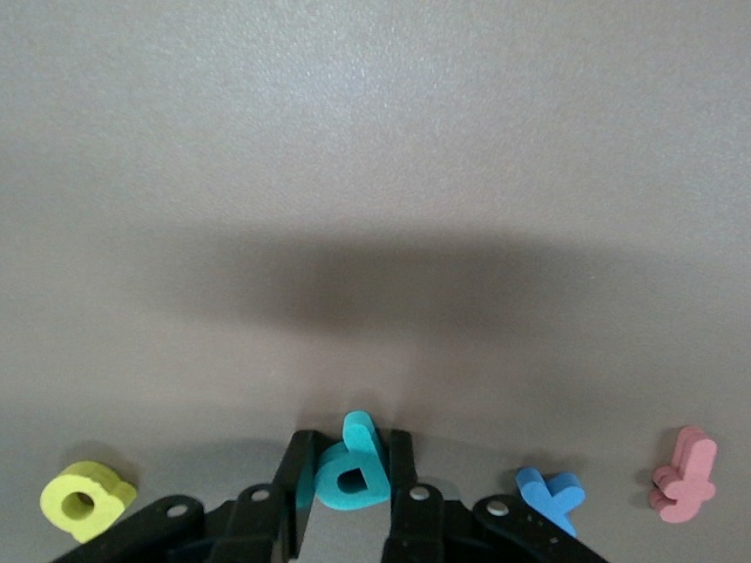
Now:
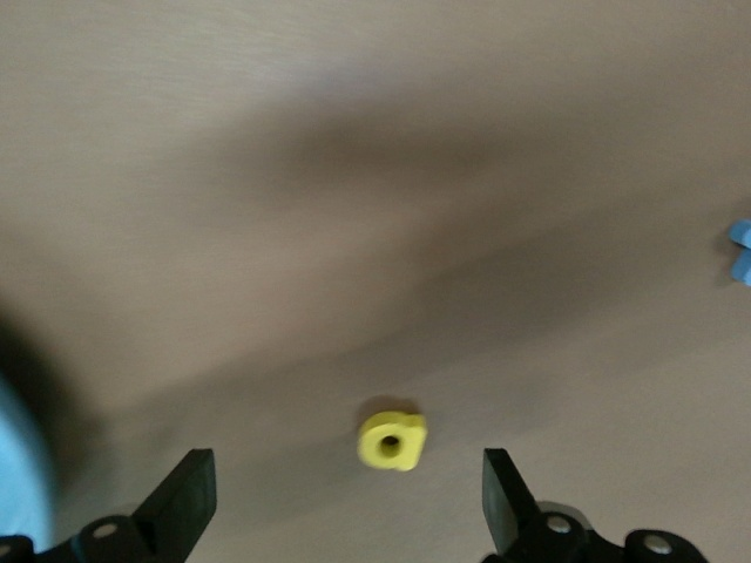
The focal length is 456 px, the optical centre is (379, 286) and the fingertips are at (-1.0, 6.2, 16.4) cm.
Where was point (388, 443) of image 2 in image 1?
[82, 500]
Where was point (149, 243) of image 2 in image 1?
out of view
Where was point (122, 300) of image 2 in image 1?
out of view
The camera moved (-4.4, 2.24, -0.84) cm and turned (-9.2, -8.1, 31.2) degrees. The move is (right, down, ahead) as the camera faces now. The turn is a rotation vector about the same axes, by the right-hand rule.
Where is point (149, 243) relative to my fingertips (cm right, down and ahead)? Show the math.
Same point in image 1: out of view, so can't triangulate
Depth: about 15.3 cm
Right of the camera = (x - centre x) * depth / focal length = (149 - 379) * 15.3 / 456 = -7.7 cm
Down from the camera = (y - centre y) * depth / focal length = (243 - 286) * 15.3 / 456 = -1.4 cm
Offset = (right, down, depth) - fingertips = (-7.7, -1.4, 15.3) - (-1.0, 6.2, 16.4) = (-6.7, -7.6, -1.1) cm
Would the fingertips close on that exact spot? no
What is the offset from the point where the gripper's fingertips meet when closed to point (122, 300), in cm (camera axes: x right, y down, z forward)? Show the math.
Same point in image 1: out of view, so can't triangulate
Depth: about 16.0 cm
Right of the camera = (x - centre x) * depth / focal length = (122 - 379) * 16.0 / 456 = -9.0 cm
Down from the camera = (y - centre y) * depth / focal length = (300 - 286) * 16.0 / 456 = 0.5 cm
Offset = (right, down, depth) - fingertips = (-9.0, 0.5, 16.0) - (-1.0, 6.2, 16.4) = (-8.0, -5.7, -0.4) cm
Would the fingertips close on that exact spot? no
